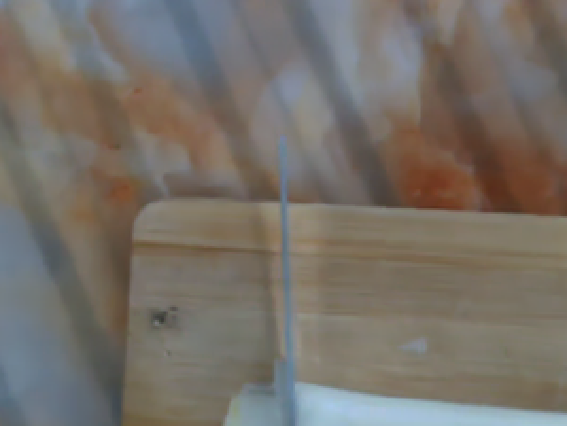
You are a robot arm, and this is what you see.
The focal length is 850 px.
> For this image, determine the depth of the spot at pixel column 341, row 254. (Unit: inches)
Somewhere near 11.8 inches.
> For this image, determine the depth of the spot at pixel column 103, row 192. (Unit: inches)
Somewhere near 12.8 inches.
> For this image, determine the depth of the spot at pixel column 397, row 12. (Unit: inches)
Somewhere near 12.7 inches.
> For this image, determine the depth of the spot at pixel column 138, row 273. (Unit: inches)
Somewhere near 11.9 inches.
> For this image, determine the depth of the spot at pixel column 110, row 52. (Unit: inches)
Somewhere near 12.9 inches.
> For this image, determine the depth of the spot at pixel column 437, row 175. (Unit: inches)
Somewhere near 12.5 inches.
